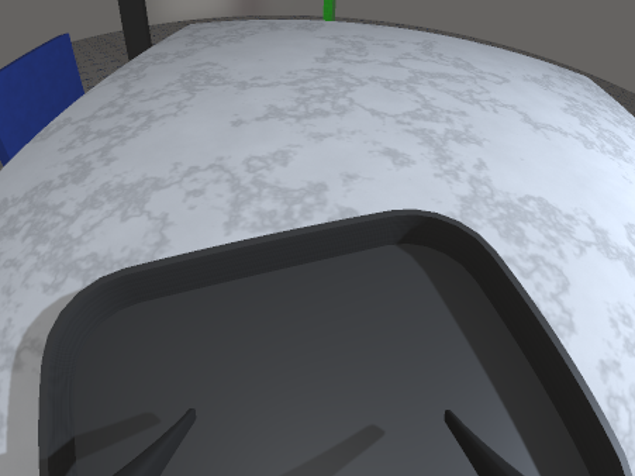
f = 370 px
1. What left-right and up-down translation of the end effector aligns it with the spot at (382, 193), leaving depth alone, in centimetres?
4.6 cm right; 10.7 cm up.
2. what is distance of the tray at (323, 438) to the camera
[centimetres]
15.0 cm.
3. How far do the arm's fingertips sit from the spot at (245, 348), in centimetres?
5.7 cm.
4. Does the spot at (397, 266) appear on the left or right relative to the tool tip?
Right.
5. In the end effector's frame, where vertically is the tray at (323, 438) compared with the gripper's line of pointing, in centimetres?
1.5 cm down.
